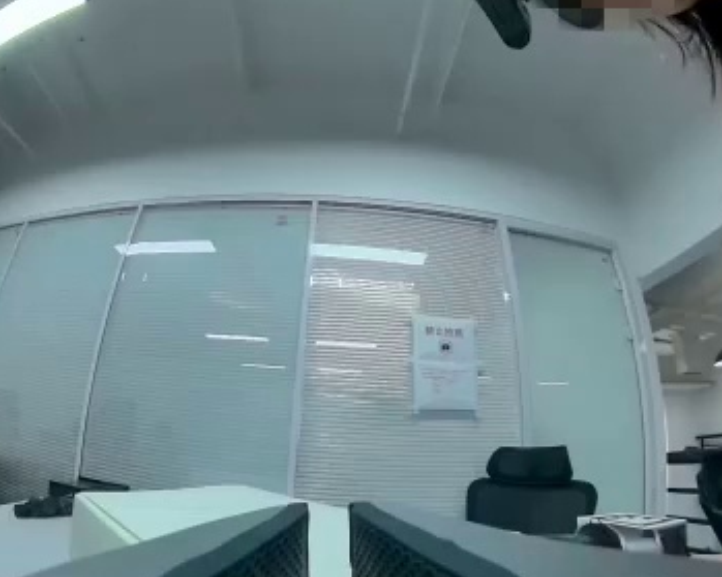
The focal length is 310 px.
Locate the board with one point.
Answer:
(166,522)

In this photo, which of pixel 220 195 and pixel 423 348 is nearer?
pixel 423 348

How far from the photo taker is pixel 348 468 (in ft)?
3.797

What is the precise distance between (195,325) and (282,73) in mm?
2005

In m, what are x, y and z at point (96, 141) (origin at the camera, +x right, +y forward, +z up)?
(-1.944, 1.873, 1.239)

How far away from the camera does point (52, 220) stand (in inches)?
61.35

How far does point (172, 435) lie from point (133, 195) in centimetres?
149.4

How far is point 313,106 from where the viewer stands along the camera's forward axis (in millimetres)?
2081

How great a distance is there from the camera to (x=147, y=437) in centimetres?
109.1

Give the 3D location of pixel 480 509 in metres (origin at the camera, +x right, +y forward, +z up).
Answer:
(0.502, 1.007, -0.841)

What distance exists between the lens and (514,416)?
4.386 ft

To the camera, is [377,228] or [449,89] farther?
[449,89]

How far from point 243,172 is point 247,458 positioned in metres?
1.583

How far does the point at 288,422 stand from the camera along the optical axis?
121.0 centimetres

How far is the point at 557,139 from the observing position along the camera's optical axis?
89.79 inches

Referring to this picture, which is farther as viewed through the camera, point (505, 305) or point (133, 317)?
point (505, 305)

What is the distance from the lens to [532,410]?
136.1 centimetres

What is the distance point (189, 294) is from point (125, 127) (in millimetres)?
1666
